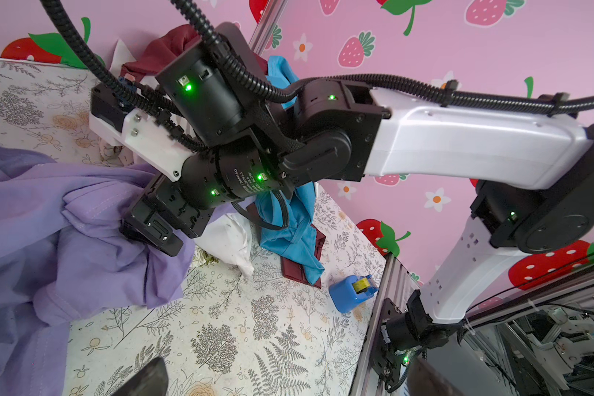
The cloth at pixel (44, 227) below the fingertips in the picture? No
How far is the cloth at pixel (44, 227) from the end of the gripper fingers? Around 21.6 cm
